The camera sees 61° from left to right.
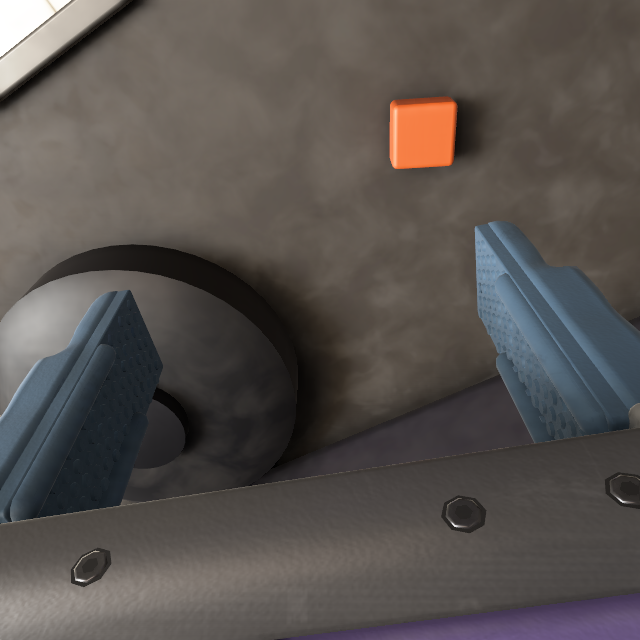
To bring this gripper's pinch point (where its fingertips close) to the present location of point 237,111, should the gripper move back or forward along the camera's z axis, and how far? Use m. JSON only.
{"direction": "forward", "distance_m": 0.252}

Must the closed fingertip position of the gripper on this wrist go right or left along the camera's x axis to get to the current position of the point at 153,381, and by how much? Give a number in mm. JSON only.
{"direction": "left", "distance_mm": 44}

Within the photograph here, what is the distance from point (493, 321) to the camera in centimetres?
13.7

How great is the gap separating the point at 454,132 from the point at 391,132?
0.04 m

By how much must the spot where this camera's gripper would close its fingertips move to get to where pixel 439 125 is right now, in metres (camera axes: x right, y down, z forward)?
(0.089, -0.134, 0.232)

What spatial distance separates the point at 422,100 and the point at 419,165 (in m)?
0.04

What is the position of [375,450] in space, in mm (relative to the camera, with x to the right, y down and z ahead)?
(54, 127, 522)

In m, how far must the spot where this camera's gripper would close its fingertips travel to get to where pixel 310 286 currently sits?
0.33

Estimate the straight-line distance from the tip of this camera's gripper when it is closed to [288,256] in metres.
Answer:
0.32

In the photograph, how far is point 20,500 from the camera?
0.292ft

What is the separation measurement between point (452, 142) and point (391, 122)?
0.05 metres

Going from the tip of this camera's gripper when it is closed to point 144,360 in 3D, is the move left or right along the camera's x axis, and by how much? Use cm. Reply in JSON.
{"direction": "left", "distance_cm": 4.6}

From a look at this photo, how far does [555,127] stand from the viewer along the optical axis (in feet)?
1.34

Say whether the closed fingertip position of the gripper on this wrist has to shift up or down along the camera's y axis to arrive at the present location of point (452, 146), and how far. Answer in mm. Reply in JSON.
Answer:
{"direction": "up", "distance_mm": 121}

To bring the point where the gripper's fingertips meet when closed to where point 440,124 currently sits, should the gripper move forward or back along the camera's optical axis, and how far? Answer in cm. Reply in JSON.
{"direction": "forward", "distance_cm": 23.1}

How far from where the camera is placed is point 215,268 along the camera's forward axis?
468 mm

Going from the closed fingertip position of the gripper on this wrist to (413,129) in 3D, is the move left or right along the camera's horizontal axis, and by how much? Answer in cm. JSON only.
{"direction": "right", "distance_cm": 7.1}

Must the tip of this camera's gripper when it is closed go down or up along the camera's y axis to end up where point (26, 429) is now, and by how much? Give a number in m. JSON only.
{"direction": "down", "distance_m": 0.026}

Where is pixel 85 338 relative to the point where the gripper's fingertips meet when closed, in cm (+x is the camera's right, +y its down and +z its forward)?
(-5.3, 1.0, -2.4)

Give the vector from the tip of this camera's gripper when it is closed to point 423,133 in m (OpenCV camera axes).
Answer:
(0.078, -0.129, 0.235)
